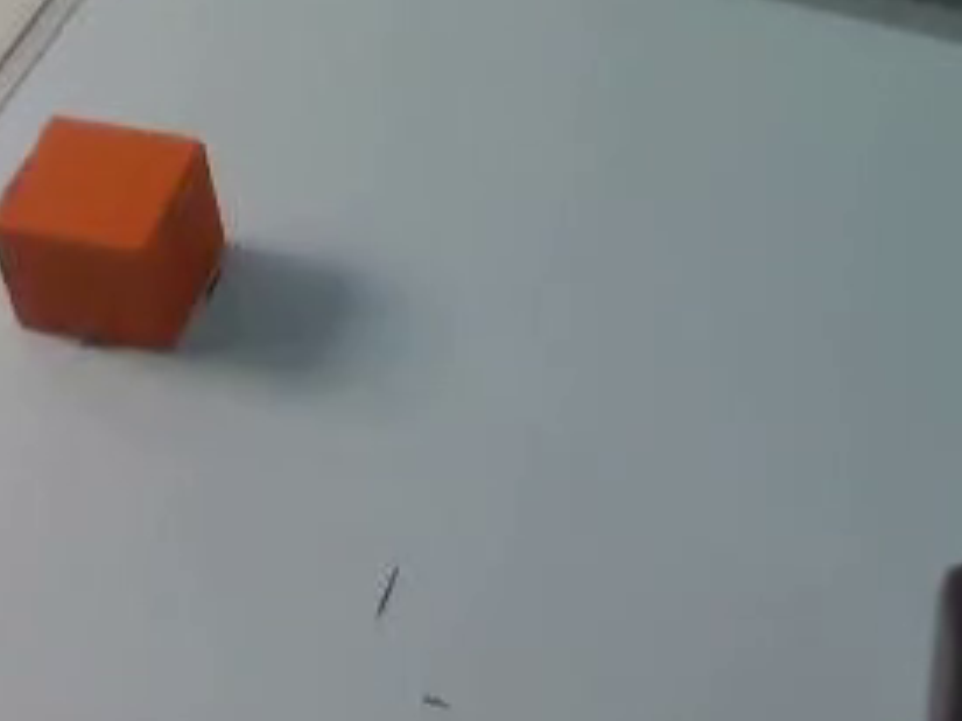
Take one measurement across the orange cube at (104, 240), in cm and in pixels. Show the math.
Actual size: about 6.9 cm
Edge pixels: (88, 341), (123, 126)
Apparent size = sqrt((123 - 88)^2 + (341 - 126)^2) = 218 px
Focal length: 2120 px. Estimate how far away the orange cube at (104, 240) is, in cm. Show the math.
Depth = focal length * actual size / apparent size = 2120 * 6.9 / 218 = 67.1 cm
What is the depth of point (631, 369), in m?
0.681
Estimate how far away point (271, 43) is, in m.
0.778
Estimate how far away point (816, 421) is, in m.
0.671
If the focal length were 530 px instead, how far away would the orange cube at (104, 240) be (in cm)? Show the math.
Depth = focal length * actual size / apparent size = 530 * 6.9 / 218 = 16.8 cm
